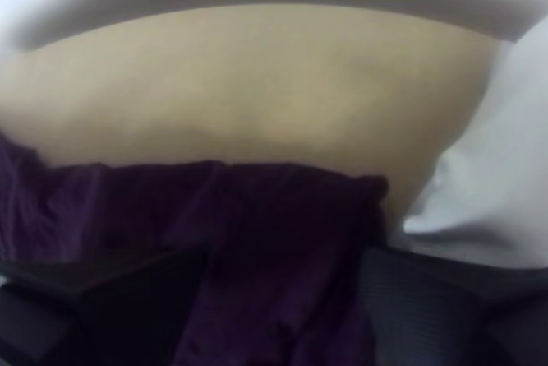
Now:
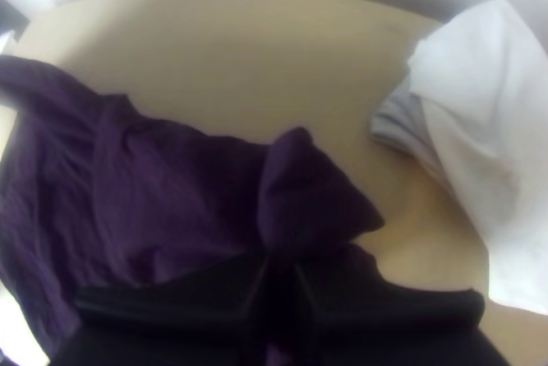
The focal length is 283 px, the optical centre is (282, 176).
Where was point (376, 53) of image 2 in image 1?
[327, 154]
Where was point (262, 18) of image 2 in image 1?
[101, 105]
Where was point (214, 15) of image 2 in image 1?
[49, 109]
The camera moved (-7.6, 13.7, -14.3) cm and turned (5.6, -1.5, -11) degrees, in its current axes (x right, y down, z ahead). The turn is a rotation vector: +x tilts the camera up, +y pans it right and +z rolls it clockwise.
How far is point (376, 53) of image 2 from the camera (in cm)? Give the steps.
In image 1: (327, 154)
Lens distortion: too large to triangulate
Depth by eye: about 26.7 cm
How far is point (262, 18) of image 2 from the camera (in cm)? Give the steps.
In image 1: (101, 105)
Lens distortion: too large to triangulate
Depth by eye: about 29.7 cm
